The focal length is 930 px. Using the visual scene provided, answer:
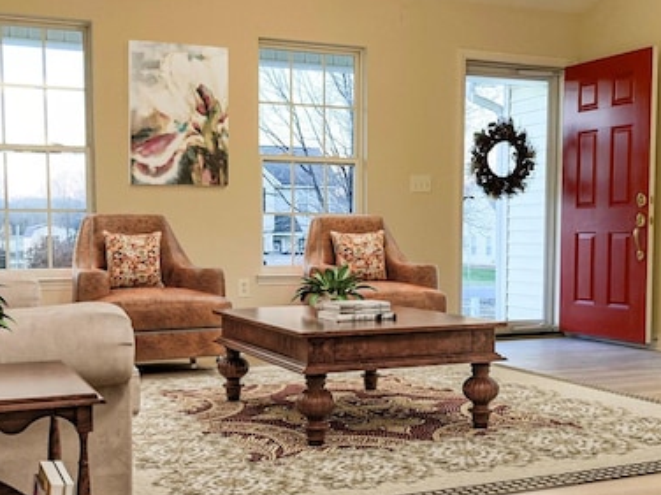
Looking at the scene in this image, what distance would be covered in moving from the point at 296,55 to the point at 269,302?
1784mm

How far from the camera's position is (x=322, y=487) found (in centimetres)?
291

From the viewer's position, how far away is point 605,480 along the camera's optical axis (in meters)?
2.98

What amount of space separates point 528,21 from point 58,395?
6191 mm

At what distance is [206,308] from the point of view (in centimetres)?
527

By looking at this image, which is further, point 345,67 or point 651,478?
point 345,67

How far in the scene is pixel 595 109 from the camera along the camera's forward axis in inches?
272

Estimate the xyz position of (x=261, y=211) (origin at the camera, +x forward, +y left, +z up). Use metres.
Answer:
(6.50, 0.48, 0.25)

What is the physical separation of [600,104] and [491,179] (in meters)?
1.01

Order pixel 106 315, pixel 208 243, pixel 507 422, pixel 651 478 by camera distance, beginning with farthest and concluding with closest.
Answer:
pixel 208 243, pixel 507 422, pixel 651 478, pixel 106 315

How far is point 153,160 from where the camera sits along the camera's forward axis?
20.1ft

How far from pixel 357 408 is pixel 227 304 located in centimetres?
139

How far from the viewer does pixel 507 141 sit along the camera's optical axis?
736 cm

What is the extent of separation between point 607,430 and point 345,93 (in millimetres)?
3847

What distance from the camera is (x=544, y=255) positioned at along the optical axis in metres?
7.63

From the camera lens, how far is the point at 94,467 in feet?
8.03

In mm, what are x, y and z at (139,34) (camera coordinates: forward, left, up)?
(6105, 1230, 1376)

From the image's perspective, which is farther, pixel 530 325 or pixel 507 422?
pixel 530 325

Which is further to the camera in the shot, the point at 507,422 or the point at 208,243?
the point at 208,243

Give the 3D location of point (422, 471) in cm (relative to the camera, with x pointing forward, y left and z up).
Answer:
(310, -31, -76)

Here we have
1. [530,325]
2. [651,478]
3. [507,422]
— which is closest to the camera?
[651,478]

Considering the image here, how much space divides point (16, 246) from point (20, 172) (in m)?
0.47

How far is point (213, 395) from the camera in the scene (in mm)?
4511
